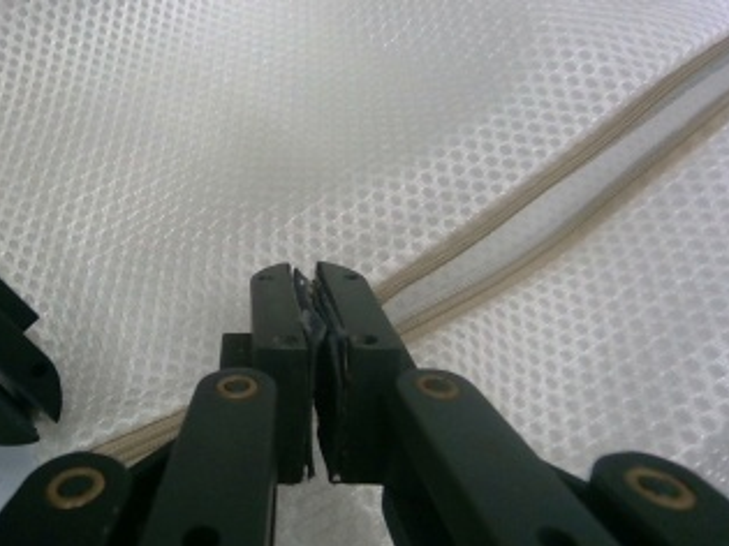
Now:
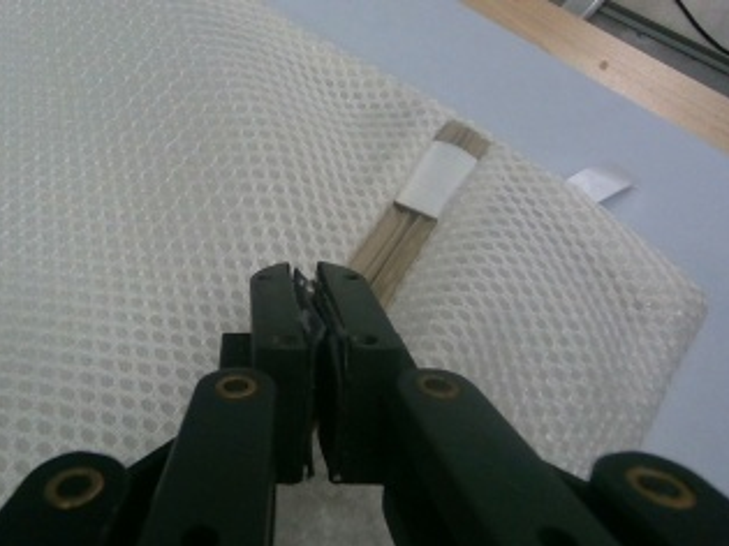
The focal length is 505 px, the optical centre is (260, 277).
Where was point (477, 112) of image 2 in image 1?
out of view
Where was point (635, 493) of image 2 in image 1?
on the gripper
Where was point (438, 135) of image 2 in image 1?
out of view
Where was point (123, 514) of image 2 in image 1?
on the gripper
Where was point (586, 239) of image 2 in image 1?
out of view
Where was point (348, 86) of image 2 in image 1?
out of view
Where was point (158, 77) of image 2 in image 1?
out of view
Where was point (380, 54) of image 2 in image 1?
out of view
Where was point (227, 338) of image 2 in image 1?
on the gripper
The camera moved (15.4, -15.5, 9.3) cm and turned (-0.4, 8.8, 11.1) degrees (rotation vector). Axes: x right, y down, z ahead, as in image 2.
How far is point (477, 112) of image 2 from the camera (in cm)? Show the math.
In image 1: out of view, so can't triangulate
Estimated depth ≈ 15.7 cm
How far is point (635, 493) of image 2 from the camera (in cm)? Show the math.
In image 1: it moves with the camera, so can't triangulate
Estimated depth ≈ 5.3 cm
